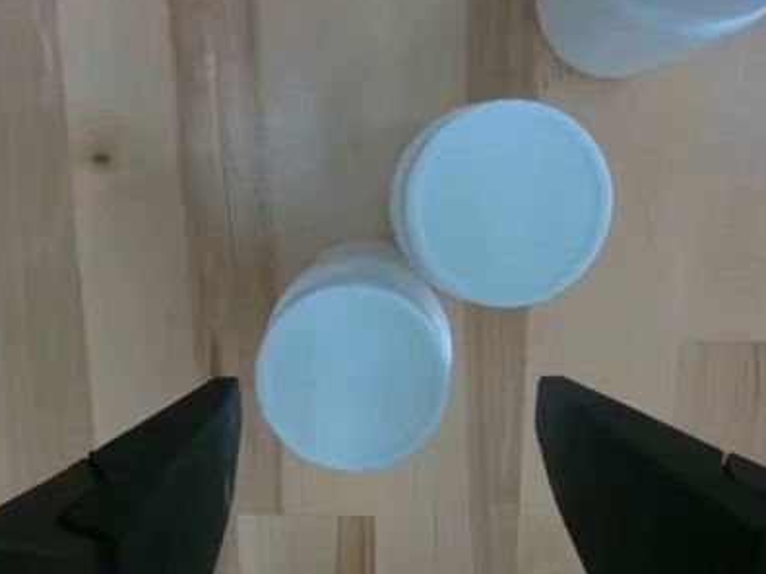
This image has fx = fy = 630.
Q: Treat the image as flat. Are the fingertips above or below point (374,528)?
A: above
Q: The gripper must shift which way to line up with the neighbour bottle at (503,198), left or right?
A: right
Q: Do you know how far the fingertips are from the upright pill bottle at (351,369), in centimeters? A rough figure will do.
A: 1 centimeter
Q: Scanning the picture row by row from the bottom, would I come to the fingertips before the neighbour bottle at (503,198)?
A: yes
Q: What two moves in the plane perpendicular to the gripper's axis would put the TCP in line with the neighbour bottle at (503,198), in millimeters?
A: right 17 millimeters, then up 35 millimeters
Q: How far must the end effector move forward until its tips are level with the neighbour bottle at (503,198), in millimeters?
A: 9 millimeters
